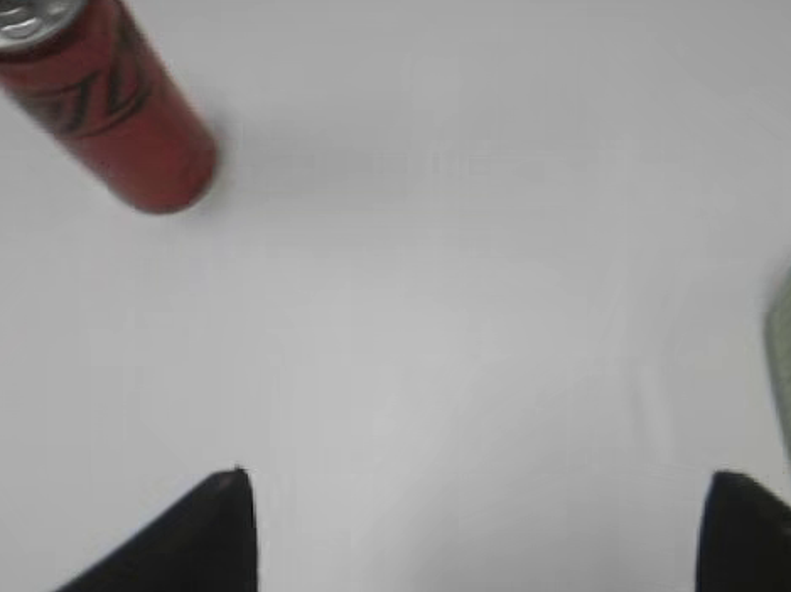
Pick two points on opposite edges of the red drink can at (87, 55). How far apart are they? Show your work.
Physical span: about 4.8 cm
Opposite edges: (33, 115), (127, 12)
Apparent span = sqrt((127 - 33)^2 + (115 - 12)^2) = 139 px
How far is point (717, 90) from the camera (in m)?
0.407
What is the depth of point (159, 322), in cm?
37.4
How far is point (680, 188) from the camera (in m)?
0.394
